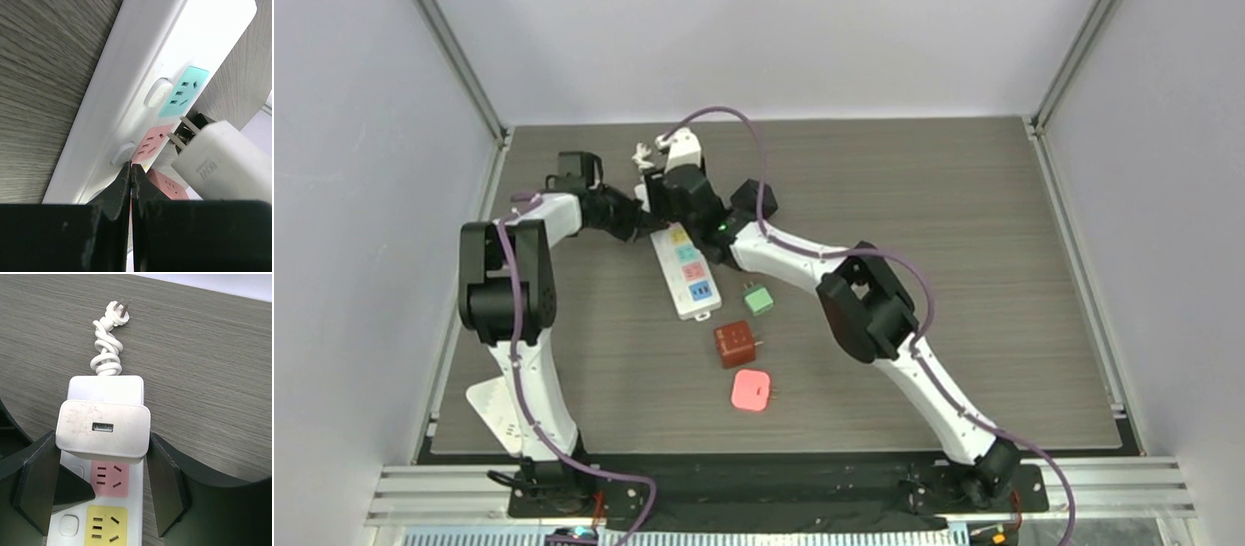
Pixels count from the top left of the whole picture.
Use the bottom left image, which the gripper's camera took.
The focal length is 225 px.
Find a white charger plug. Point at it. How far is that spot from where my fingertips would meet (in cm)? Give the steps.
Where the fingertips would meet: at (103, 438), depth ≈ 14.9 cm
White charger plug: at (102, 429), depth ≈ 12.7 cm
Ahead = object depth - fingertip depth = 12.7 - 14.9 = -2.2 cm
Right of the fingertips ≈ 0.0 cm
Down from the fingertips ≈ -0.8 cm
Total distance = √(ahead² + right² + down²) = √((-2.2)² + 0.0² + (-0.8)²) = 2.3 cm
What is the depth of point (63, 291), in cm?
32.9
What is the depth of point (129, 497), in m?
0.187
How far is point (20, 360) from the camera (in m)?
0.293
